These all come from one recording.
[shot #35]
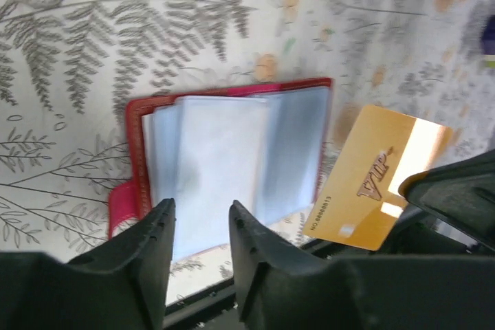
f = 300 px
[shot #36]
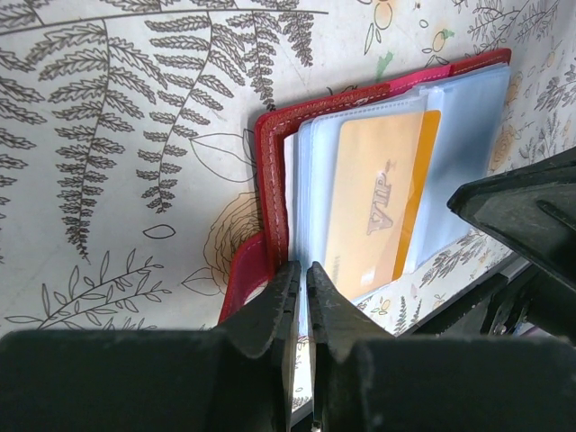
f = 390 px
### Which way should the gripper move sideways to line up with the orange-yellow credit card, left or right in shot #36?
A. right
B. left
A.

